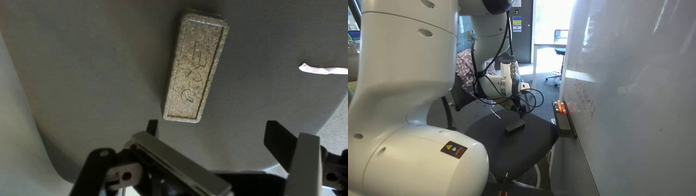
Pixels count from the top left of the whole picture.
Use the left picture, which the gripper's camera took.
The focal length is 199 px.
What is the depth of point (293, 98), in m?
0.281
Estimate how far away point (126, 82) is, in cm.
25.0
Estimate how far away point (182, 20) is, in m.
0.193
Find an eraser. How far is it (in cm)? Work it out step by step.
Position in the image: (194, 71)
Edge pixels: (180, 121), (206, 14)
Apparent span = sqrt((206 - 180)^2 + (121 - 14)^2) = 110 px
True span ≈ 12.7 cm
Depth = focal length * true span / apparent span = 199 * 12.7 / 110 = 23.0 cm
